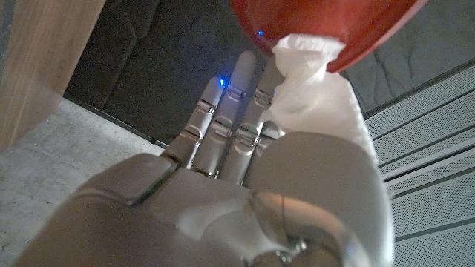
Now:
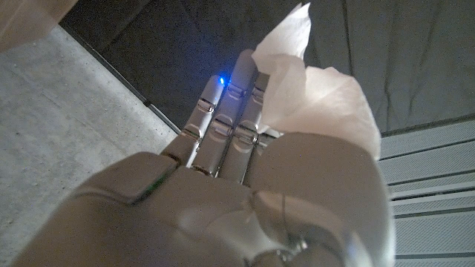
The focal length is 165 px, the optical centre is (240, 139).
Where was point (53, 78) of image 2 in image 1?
[68, 144]
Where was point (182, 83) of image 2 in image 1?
[178, 113]
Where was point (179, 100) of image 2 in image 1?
[180, 129]
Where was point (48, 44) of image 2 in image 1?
[58, 116]
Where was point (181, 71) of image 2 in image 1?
[174, 103]
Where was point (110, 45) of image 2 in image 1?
[108, 99]
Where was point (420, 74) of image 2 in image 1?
[408, 33]
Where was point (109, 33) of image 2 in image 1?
[105, 90]
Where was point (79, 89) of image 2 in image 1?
[91, 147]
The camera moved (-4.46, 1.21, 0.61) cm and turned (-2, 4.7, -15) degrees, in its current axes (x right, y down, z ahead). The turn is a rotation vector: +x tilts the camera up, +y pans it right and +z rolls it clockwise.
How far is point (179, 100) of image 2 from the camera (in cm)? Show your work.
Same point in image 1: (180, 129)
Lens distortion: small
Corrected for the turn = (180, 129) rotated by (2, -4.7, 15) degrees = (170, 105)
Disparity in x = 170 - 179 = -9 px, too small to triangulate
Depth by eye: about 71.1 cm
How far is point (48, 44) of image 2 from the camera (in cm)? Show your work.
Same point in image 1: (58, 116)
Lens distortion: small, but non-square pixels can throw off triangulation
Depth by eye: about 53.2 cm
